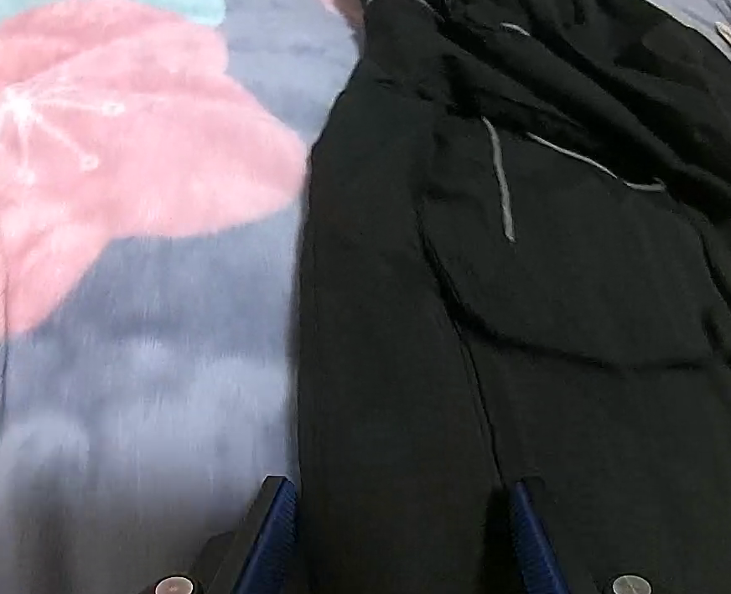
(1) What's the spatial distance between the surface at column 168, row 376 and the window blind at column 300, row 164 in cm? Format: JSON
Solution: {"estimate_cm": null}
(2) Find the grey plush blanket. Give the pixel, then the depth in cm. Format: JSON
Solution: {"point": [25, 384], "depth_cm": 12.0}
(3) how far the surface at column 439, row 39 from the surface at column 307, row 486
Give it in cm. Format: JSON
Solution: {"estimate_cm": 22.8}
